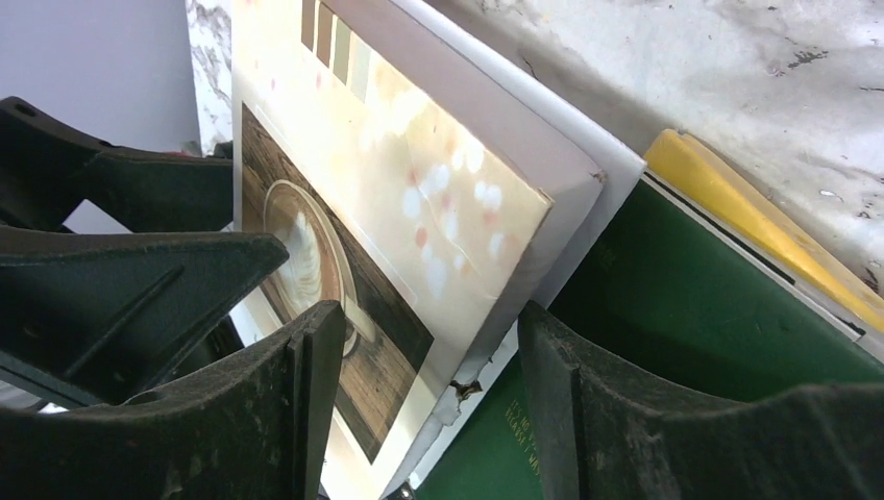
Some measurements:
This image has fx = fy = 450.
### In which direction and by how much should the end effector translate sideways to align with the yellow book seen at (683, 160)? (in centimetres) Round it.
right 8 centimetres

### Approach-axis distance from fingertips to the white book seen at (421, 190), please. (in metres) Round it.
0.01 metres

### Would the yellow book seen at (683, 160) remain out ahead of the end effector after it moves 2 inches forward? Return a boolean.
false

